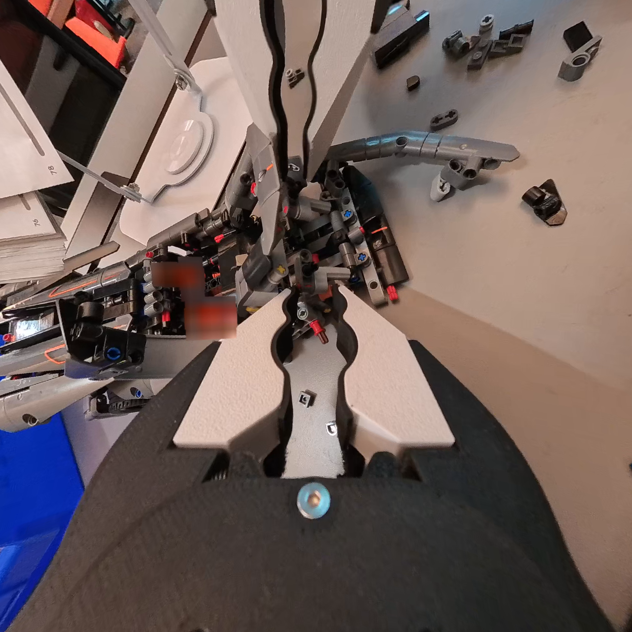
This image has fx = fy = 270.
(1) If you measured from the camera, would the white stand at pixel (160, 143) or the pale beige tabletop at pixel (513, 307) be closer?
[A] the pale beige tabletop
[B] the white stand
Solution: [A] the pale beige tabletop
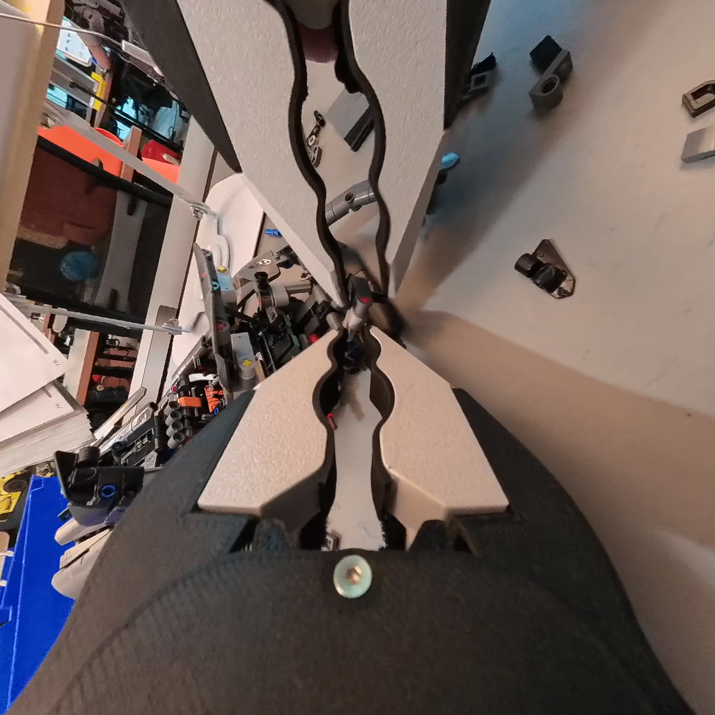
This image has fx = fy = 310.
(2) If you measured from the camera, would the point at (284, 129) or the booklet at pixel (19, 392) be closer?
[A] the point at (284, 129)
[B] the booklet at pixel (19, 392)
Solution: [A] the point at (284, 129)
